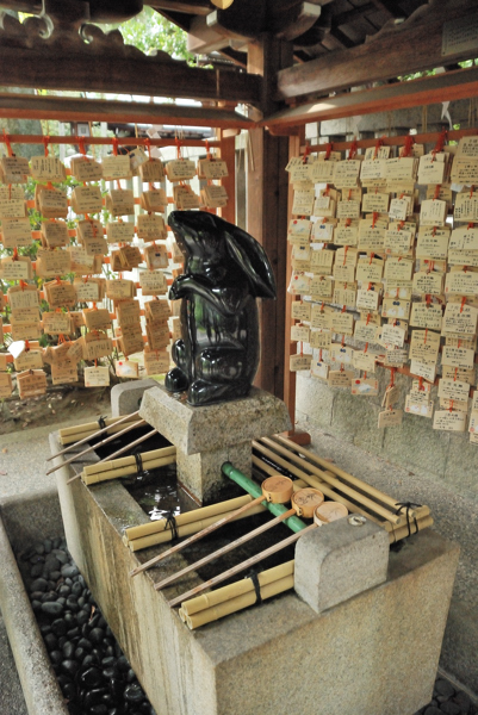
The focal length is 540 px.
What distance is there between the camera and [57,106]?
3500mm

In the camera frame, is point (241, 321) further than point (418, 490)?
No

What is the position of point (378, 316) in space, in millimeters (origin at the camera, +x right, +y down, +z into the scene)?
(1030, -304, 4004)

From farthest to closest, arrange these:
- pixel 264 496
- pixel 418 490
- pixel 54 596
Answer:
pixel 418 490, pixel 54 596, pixel 264 496

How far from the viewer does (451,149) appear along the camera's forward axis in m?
3.27

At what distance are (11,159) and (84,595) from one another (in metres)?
3.00

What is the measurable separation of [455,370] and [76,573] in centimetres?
289

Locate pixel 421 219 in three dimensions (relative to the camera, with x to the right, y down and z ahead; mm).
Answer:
(1164, -879, 3461)

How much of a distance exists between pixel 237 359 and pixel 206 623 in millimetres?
1323

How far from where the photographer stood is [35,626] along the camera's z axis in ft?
8.73

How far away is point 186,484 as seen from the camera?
3.05 metres

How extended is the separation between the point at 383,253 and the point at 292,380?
1.45 meters

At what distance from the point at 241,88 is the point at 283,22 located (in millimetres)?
531

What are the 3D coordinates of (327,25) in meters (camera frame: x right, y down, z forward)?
(0.67, -2.52, 4.12)

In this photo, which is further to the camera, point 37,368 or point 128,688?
point 37,368

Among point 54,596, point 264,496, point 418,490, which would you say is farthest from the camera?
point 418,490

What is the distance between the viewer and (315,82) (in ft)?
12.4

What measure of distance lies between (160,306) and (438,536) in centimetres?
296

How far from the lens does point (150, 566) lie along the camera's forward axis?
2.34 meters

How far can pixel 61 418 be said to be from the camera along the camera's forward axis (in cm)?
586

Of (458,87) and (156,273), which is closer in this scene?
(458,87)

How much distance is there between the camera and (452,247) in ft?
11.0

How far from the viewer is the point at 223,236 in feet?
9.20
